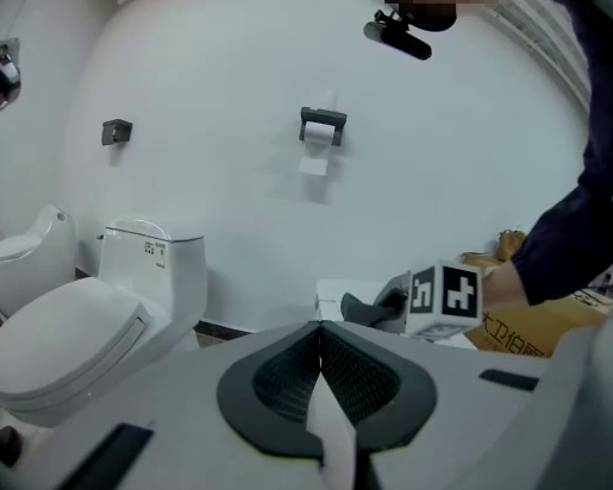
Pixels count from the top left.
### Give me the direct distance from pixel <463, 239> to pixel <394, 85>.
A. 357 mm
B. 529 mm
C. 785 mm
C.

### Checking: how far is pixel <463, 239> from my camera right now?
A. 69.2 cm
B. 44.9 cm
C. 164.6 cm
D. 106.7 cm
A.

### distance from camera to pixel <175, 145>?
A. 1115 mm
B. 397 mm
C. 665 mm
C.

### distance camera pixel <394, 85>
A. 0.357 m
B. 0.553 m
B.

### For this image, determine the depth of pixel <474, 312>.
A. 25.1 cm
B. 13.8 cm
B.

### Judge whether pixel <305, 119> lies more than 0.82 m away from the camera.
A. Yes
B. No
B.

